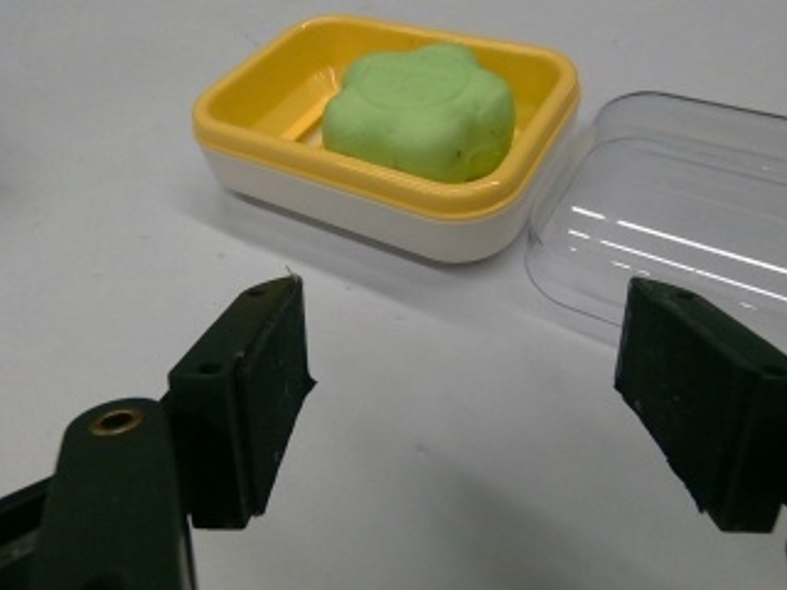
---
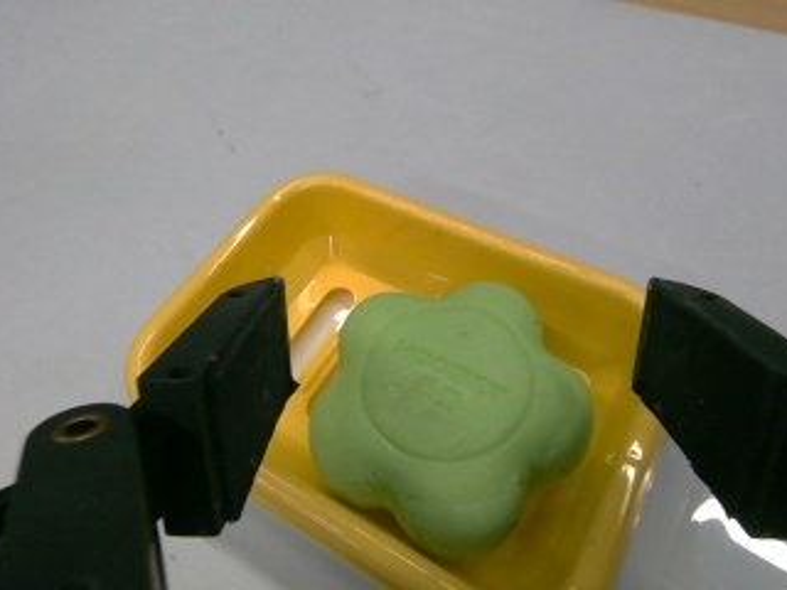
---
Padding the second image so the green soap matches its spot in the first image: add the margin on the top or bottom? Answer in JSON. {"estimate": "bottom"}
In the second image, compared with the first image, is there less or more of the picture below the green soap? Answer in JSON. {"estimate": "less"}
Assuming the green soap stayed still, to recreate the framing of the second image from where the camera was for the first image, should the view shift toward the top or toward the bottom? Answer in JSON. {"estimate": "toward the top"}
